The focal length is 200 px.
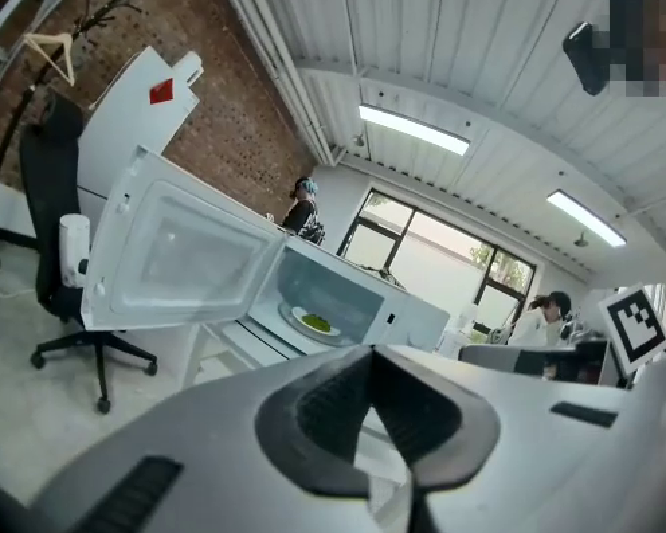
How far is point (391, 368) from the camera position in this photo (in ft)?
0.274

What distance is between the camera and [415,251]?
3.107 metres

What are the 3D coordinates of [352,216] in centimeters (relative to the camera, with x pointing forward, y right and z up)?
(332.6, 31.7, 83.8)

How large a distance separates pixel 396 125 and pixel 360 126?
105.7 centimetres

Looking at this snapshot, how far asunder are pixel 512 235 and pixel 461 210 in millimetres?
955

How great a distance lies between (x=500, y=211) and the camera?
93.66 inches

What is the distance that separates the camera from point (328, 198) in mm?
3441

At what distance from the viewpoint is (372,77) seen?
4.626 feet

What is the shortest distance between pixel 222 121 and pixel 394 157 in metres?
2.359

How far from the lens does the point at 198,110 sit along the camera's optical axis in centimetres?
143.6

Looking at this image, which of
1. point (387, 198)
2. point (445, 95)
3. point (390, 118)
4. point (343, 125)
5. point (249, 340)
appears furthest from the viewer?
point (387, 198)

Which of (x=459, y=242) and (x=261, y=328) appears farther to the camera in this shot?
(x=459, y=242)

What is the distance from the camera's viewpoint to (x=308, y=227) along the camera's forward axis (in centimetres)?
169.0

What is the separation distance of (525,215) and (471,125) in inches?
67.05

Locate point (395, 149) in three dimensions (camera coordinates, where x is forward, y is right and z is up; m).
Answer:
(2.543, 0.863, 1.694)

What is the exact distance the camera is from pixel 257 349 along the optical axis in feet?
1.335

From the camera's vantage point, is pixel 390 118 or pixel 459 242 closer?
pixel 390 118

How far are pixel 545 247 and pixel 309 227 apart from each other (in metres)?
3.679

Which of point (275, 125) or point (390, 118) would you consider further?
point (275, 125)

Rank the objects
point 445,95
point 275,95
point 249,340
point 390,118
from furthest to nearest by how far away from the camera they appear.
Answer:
1. point 275,95
2. point 390,118
3. point 445,95
4. point 249,340

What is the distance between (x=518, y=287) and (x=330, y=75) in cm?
408.5

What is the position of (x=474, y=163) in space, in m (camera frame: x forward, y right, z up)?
(1.895, 1.689, 1.259)

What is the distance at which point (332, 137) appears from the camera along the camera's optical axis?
3.062 m
